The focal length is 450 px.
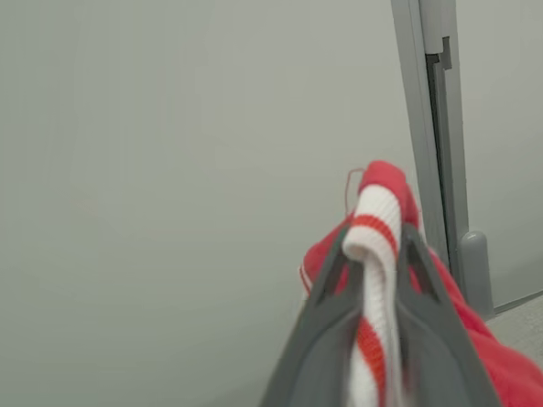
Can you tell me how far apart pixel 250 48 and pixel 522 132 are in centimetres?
31.5

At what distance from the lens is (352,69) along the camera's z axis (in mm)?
428

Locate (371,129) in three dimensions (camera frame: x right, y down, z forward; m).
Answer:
(0.102, -0.077, 0.457)

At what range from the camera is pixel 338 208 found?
0.49 m

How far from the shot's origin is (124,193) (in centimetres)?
46.8

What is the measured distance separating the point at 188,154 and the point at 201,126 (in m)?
0.03

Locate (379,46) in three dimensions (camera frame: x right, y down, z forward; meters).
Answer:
(0.102, -0.151, 0.420)

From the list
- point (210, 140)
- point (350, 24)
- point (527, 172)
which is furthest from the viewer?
point (527, 172)

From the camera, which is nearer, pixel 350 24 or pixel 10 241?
pixel 350 24

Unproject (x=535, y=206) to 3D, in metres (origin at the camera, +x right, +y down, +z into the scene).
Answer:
(0.338, 0.004, 0.522)

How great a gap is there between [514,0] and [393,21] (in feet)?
0.43

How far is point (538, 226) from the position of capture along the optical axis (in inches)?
21.18

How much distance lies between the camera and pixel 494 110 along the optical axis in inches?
18.09

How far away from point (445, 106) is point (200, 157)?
25.7cm

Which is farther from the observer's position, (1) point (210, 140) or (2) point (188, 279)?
(2) point (188, 279)

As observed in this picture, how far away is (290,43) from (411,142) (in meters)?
0.16

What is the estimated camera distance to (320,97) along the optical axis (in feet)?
1.44

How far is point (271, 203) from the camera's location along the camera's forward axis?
0.49 m

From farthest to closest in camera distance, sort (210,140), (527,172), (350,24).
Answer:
(527,172)
(210,140)
(350,24)

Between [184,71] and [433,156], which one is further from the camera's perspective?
[433,156]

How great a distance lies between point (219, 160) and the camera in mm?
460

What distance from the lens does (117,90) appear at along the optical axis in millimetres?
426

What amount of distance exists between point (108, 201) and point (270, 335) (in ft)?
0.79
